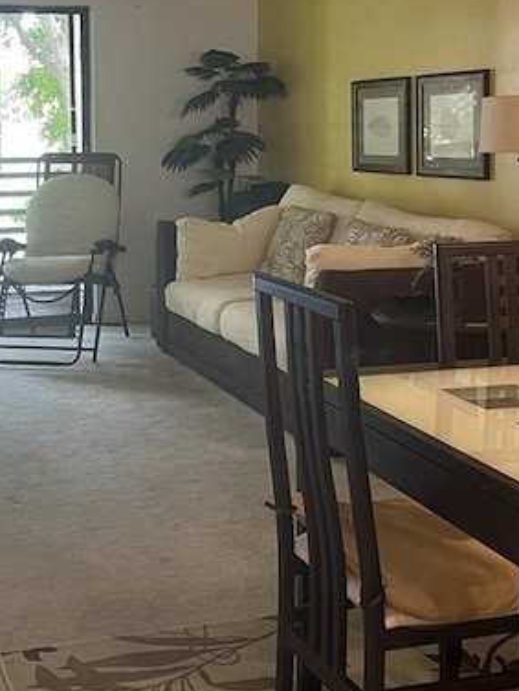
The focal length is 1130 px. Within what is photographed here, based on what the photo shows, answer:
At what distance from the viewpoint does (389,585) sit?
2161 millimetres

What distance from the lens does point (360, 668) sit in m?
2.85

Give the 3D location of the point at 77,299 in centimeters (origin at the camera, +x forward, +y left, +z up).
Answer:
(675, 109, 28)

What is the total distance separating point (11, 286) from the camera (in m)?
6.26

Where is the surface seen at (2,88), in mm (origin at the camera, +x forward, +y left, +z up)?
(6810, 1601, 1598)

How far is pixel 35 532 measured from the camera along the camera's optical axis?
3672mm

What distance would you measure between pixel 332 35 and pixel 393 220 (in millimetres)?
1477

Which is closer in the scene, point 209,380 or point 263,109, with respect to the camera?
point 209,380

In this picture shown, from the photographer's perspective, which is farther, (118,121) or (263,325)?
(118,121)

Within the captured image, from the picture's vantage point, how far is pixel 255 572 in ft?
11.2

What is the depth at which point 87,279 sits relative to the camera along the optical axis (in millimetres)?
6111

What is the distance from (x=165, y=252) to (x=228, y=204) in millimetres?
884

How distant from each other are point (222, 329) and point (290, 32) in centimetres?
232

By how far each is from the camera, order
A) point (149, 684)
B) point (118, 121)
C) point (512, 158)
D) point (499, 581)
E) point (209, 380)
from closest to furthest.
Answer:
point (499, 581) → point (149, 684) → point (512, 158) → point (209, 380) → point (118, 121)

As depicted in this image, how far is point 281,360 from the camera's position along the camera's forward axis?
4.66 m

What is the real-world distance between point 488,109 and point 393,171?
163 centimetres

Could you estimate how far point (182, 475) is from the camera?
14.0ft

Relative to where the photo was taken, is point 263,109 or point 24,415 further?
point 263,109

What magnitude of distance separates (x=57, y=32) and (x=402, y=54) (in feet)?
7.99

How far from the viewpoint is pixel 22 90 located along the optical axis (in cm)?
686

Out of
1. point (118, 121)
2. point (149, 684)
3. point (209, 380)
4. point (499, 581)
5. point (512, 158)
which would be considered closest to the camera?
point (499, 581)

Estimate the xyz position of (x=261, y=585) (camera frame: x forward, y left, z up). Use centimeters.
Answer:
(333, 0, -67)

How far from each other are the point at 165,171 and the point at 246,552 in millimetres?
4089
